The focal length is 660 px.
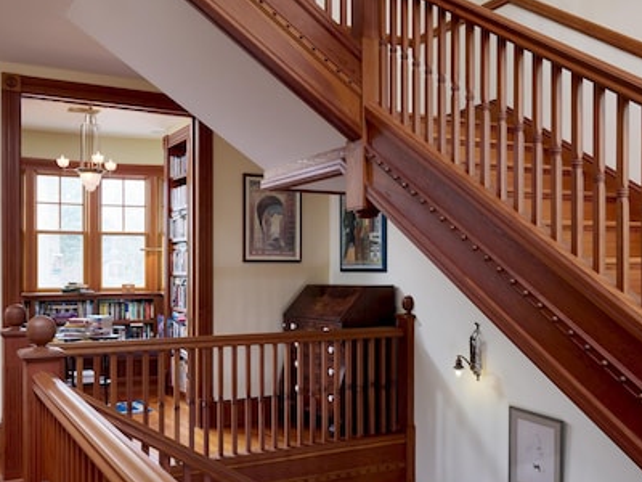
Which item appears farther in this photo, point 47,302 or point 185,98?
point 47,302

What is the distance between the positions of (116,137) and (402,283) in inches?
190

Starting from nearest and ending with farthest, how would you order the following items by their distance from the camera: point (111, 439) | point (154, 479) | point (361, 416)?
point (154, 479) < point (111, 439) < point (361, 416)

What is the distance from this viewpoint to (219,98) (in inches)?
148

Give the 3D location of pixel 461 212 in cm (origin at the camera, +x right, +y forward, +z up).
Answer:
(55, 258, 11)

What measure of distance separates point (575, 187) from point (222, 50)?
6.23 ft

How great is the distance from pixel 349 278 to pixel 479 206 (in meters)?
3.45

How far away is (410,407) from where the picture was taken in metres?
4.98

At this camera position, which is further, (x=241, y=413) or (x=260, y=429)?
(x=241, y=413)

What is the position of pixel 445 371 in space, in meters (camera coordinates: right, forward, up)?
(0.92, 4.87, -0.97)

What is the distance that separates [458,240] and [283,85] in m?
1.21

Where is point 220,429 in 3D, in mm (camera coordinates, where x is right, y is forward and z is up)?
(-603, 3942, -1135)

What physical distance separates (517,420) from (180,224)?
3.63 metres

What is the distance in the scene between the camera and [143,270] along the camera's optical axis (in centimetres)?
858

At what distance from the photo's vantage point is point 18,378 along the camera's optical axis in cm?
380

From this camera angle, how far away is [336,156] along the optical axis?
338 centimetres

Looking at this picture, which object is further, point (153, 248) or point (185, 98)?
point (153, 248)

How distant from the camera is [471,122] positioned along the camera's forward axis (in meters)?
2.51

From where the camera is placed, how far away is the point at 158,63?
3829mm

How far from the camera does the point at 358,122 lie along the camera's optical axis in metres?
3.14

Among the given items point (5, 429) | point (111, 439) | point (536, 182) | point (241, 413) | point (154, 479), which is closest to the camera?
point (154, 479)

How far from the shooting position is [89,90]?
5.32 meters

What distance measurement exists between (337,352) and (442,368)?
904 millimetres
